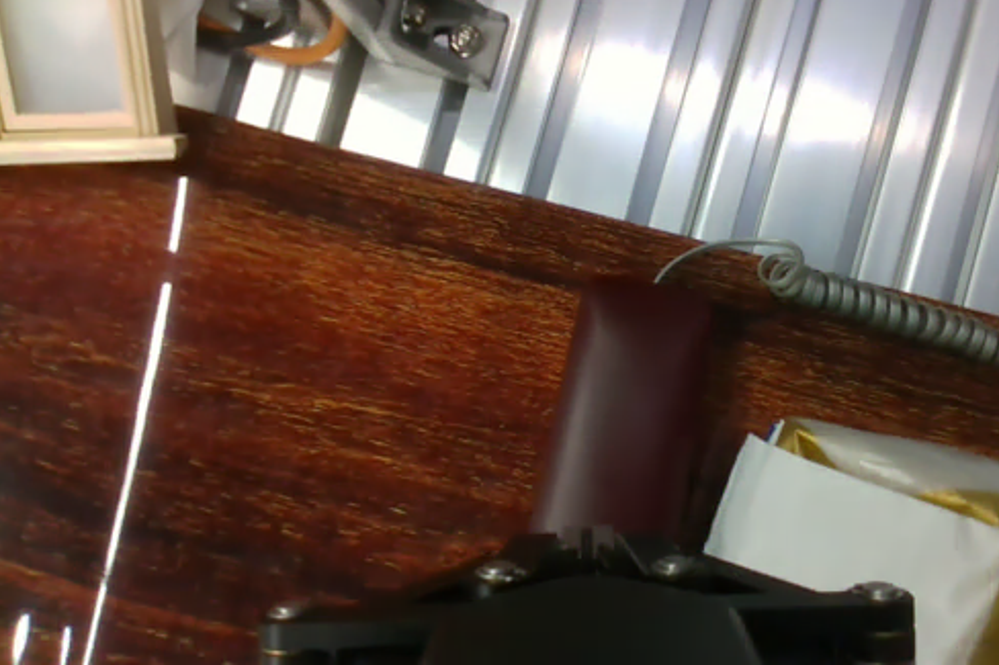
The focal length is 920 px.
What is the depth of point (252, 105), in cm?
34.5
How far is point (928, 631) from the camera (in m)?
0.243
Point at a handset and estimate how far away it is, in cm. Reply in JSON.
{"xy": [629, 420], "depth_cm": 30.7}
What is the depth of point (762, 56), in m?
0.346
